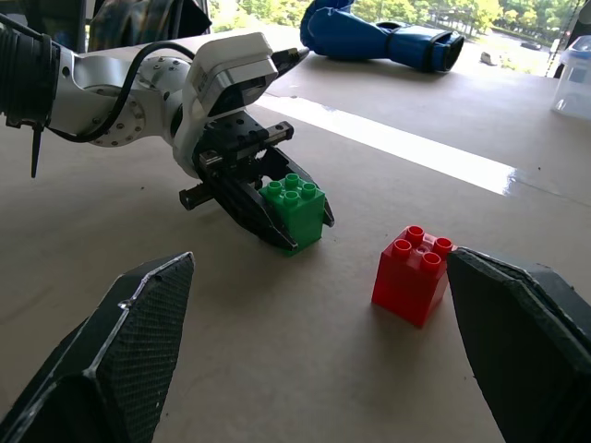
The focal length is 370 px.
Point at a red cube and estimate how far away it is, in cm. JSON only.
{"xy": [413, 273], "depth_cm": 18.7}
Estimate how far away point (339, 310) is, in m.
0.21
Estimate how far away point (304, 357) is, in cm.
18.7
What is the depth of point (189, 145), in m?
0.27
